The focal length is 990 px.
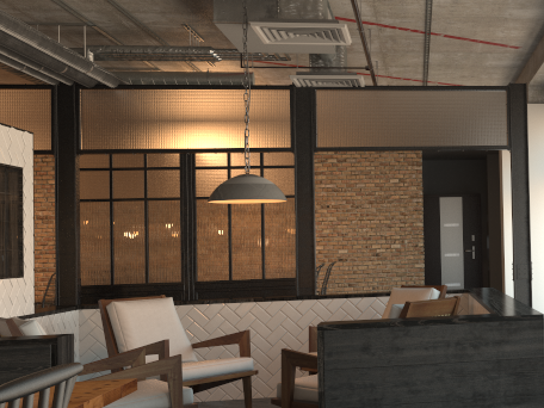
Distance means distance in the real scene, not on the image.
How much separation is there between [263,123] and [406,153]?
4.93 meters

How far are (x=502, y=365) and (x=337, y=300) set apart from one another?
11.9ft

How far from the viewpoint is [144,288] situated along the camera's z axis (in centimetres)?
1081

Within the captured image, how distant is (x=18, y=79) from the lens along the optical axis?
1206 centimetres

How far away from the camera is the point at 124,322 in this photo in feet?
26.1

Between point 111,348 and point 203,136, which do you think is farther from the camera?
point 203,136

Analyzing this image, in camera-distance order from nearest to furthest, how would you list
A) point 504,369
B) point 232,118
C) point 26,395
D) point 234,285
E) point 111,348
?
point 26,395
point 504,369
point 111,348
point 232,118
point 234,285

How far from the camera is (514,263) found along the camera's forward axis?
366 inches

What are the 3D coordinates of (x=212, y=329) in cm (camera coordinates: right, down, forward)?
(-44, 104, 890)

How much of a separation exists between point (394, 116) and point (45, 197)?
6586mm

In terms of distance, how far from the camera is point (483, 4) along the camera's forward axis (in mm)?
7751

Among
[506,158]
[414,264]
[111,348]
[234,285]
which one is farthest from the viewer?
[414,264]

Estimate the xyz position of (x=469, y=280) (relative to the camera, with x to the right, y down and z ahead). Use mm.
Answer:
(3116, 1284, 16535)

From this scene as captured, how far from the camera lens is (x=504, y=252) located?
12.9 meters

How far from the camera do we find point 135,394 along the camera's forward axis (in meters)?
6.27

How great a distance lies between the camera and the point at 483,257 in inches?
653

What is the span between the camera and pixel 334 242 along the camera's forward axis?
47.0 ft

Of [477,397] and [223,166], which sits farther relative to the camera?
[223,166]

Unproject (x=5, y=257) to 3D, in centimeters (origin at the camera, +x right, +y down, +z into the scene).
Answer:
(-164, 35, 765)

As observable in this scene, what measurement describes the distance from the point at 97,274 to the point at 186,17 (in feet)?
10.6

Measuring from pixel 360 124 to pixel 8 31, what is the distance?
3.16 meters

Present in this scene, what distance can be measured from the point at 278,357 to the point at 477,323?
3.77 meters

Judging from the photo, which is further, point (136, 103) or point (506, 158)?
point (506, 158)
